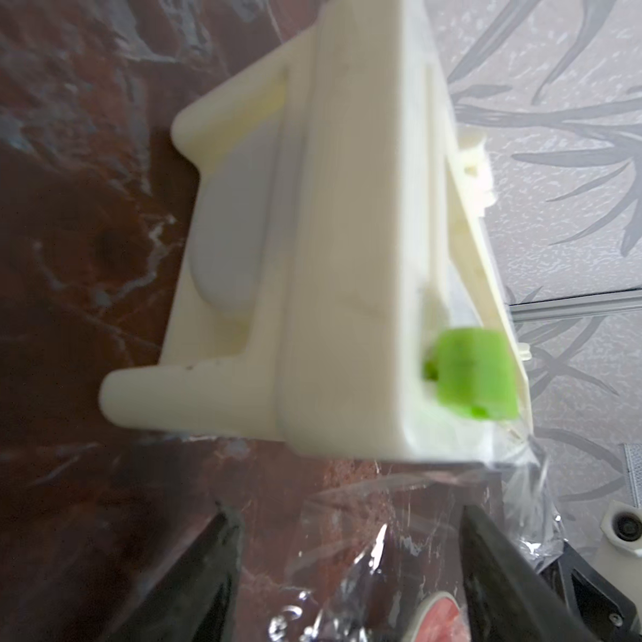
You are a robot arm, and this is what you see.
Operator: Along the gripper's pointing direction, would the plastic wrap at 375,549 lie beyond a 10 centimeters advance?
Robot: no
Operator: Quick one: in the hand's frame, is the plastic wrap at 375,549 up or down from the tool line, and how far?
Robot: down 10.9 centimeters
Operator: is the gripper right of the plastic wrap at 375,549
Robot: no
